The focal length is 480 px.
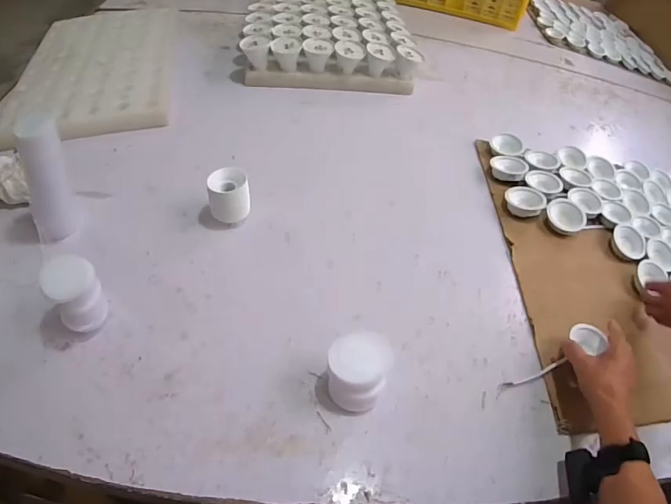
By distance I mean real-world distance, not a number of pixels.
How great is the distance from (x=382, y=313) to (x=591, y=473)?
1.078ft

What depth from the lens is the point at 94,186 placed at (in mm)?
695

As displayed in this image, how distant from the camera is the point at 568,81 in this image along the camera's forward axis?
1.264 meters

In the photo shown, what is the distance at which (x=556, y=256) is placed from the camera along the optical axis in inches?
28.70

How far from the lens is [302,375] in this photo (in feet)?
1.794

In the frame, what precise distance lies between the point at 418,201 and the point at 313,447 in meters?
0.452

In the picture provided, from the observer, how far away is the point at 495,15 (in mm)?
1458

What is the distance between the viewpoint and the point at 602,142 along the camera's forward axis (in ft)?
3.361

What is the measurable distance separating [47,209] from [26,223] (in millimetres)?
118

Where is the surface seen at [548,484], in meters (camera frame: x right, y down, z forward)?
(0.240, 0.274, 0.474)

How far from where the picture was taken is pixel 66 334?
1.731 feet

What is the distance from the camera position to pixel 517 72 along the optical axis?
48.94 inches

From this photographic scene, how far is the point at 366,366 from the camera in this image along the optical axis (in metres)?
0.504

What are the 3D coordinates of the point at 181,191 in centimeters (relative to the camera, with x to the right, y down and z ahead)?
(-24.2, -9.3, 72.3)

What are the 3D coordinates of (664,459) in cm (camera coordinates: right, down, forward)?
(44.4, 29.3, 50.4)
